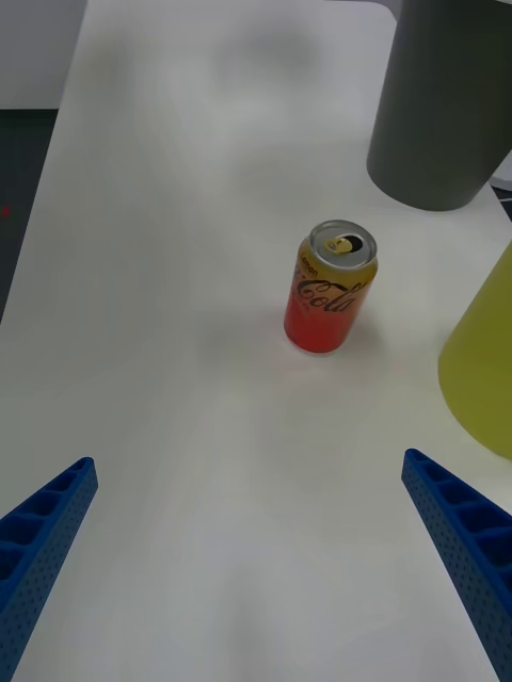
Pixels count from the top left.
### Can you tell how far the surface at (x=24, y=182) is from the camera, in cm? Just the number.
184.8

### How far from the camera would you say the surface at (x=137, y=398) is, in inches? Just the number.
14.8

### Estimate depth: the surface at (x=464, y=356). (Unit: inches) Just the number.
14.5

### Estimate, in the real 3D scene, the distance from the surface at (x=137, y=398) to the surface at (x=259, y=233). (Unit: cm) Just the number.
24.9

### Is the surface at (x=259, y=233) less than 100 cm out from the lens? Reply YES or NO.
YES

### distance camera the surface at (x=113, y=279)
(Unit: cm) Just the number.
44.2

